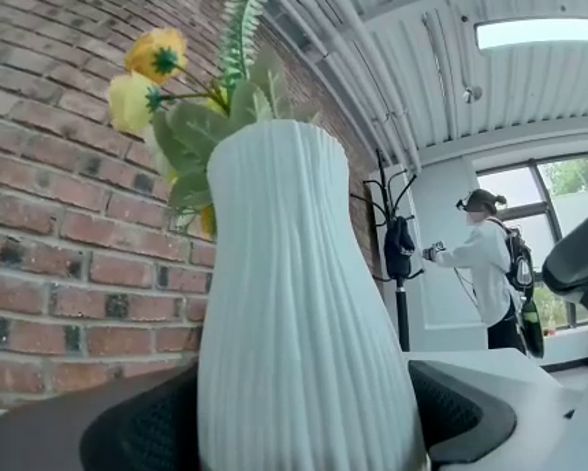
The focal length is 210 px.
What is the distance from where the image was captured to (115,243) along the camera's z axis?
0.31 m

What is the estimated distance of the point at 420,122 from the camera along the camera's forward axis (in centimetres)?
218.5

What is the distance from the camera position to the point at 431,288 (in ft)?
6.46

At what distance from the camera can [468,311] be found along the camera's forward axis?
5.428 feet

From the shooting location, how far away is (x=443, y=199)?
232.0 centimetres

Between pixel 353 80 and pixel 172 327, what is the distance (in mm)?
1950

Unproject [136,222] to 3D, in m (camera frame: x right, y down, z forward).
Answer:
(-0.303, -0.034, 0.352)

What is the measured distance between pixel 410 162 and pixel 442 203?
0.66m

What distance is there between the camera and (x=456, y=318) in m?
1.71

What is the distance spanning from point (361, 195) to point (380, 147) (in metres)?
1.01

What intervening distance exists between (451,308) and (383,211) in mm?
1617

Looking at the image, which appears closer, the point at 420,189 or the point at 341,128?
the point at 341,128

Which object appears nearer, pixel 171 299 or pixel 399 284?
pixel 171 299

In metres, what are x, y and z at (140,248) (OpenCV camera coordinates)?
(-0.292, 0.016, 0.347)

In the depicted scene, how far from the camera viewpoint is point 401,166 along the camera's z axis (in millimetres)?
1456

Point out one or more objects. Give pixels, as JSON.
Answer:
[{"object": "white ribbed vase", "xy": [293, 401]}]

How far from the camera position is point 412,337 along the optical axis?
41.64 inches

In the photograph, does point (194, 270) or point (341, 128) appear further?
point (341, 128)
